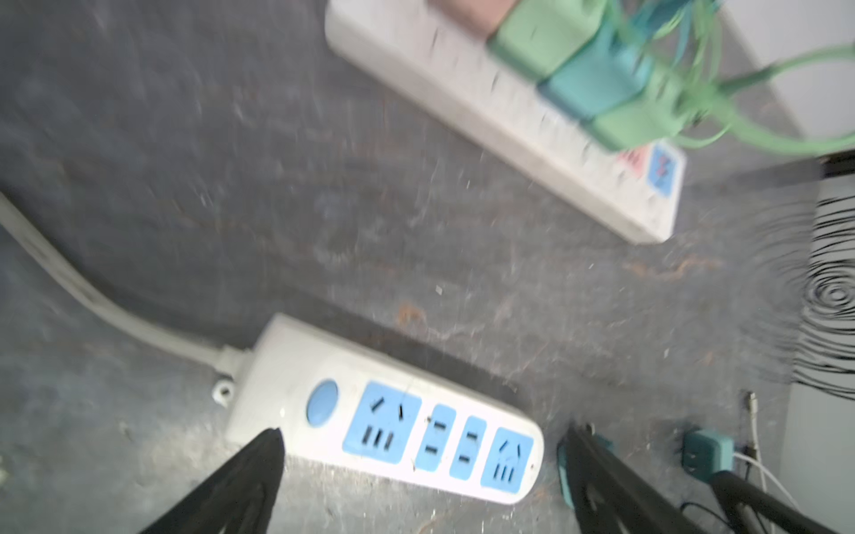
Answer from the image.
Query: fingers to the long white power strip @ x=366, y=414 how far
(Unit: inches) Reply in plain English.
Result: Distance from the fingertips to the long white power strip @ x=366, y=414: 2.6 inches.
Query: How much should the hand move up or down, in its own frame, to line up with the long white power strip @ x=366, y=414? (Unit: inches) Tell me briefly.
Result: Move 1.6 inches down.
